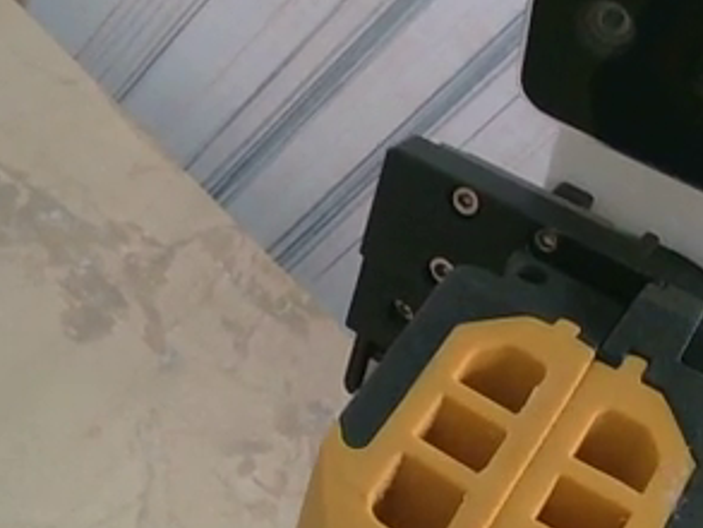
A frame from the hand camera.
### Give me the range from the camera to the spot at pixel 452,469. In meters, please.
About 0.111 meters.

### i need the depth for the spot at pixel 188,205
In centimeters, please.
Estimated at 66.8 centimeters.

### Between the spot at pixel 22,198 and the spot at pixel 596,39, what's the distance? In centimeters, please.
Looks like 48.2 centimeters.

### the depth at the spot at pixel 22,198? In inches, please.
21.4 inches or so.

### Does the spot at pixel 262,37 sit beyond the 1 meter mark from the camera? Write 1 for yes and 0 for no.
0

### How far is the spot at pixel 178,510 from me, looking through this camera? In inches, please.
It's 18.6 inches away.

